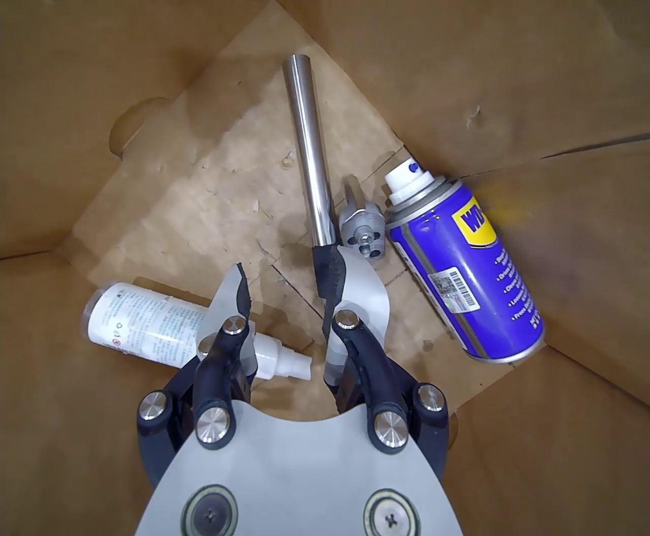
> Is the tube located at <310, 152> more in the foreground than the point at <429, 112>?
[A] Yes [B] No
B
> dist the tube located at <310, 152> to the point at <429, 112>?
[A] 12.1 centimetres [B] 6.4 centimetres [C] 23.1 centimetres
B
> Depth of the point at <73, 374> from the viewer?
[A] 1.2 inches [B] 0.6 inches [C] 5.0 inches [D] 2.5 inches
C
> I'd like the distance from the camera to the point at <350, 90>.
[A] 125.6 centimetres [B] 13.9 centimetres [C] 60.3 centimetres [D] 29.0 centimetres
B
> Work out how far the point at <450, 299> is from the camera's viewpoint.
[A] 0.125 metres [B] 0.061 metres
A
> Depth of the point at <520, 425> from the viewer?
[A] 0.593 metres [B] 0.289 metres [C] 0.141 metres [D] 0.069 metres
C
